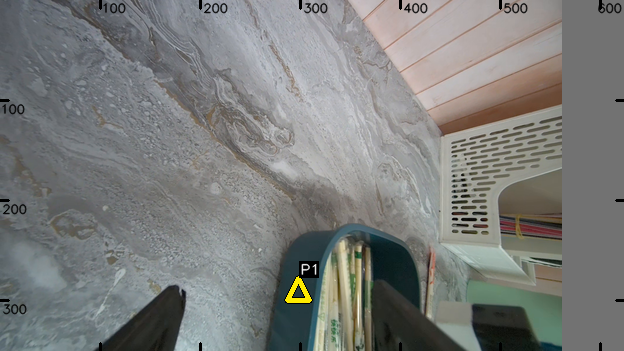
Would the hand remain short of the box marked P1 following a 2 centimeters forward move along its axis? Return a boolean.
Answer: true
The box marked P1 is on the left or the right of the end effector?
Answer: right
